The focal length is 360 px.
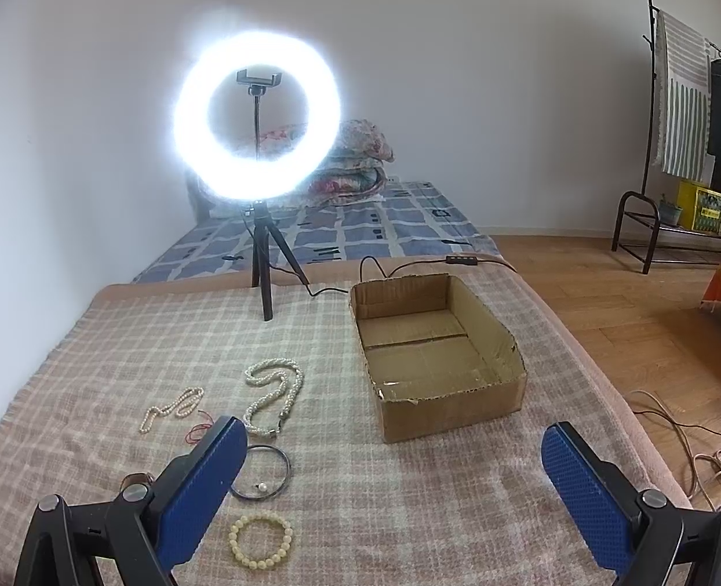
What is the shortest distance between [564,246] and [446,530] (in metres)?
1.886

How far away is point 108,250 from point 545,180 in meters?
2.034

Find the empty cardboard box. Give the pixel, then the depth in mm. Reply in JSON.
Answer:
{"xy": [447, 411], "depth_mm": 336}

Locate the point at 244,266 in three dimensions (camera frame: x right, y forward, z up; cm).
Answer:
(-28.2, 83.8, 6.5)

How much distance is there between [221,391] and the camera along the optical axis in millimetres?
440

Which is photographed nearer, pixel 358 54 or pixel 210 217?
pixel 210 217

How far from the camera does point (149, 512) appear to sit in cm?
5.8

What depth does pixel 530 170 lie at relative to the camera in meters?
1.731

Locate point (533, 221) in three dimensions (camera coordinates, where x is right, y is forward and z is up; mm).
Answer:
(991, 1870, 427)

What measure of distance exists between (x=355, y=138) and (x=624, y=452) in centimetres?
121.1

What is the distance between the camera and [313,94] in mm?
480

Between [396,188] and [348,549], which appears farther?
[396,188]

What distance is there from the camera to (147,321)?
2.019 feet

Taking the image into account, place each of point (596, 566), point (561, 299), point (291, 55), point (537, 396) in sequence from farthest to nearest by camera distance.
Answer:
point (561, 299) → point (291, 55) → point (537, 396) → point (596, 566)

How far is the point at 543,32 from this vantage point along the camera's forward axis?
134.4 cm

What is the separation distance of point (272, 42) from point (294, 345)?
1.545ft

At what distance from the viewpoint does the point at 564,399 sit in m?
0.376

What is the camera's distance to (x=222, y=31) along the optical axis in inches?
53.11
